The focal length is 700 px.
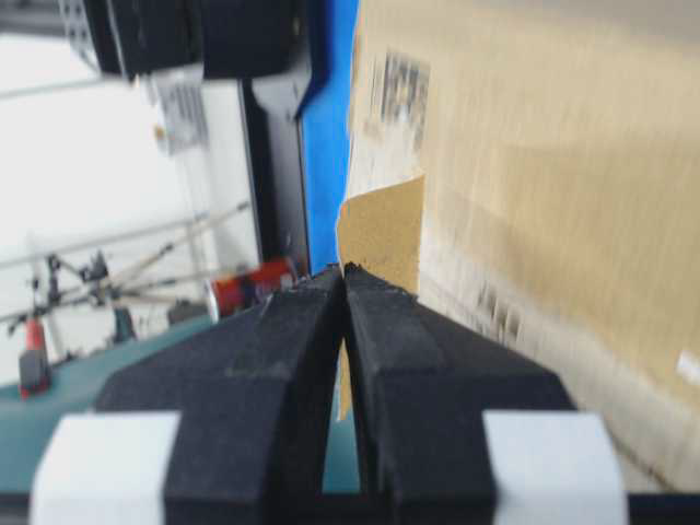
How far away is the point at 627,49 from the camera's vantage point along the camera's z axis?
0.15m

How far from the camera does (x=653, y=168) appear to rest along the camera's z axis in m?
0.15

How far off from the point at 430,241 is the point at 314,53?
1.231 ft

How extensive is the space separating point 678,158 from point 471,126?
7.5 centimetres

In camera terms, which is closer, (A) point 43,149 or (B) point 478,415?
(B) point 478,415

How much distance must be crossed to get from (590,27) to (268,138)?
711 mm

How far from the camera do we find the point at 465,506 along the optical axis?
62 millimetres

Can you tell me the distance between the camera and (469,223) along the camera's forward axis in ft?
0.72

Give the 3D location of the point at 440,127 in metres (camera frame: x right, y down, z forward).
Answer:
(0.033, -0.042, 0.225)

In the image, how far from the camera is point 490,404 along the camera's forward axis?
71 millimetres

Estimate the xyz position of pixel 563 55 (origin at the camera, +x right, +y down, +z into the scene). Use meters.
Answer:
(0.055, -0.049, 0.169)

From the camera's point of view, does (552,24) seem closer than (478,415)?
No

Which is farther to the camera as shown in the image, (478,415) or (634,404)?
(634,404)

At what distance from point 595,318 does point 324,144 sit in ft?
1.60

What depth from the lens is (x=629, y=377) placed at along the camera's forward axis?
0.551 ft

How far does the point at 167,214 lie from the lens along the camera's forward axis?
4.56 metres

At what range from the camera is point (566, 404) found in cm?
7.1

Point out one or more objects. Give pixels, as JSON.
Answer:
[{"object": "tape", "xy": [382, 231]}]
